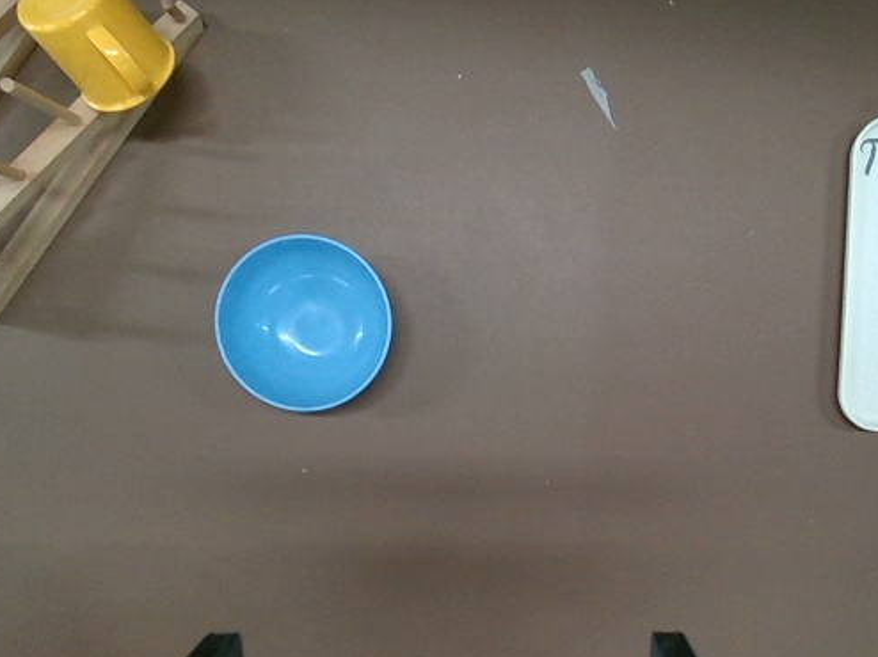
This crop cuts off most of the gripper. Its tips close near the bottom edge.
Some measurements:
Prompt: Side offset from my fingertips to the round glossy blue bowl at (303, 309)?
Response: 145 mm left

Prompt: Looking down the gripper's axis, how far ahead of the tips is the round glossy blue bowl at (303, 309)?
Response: about 405 mm

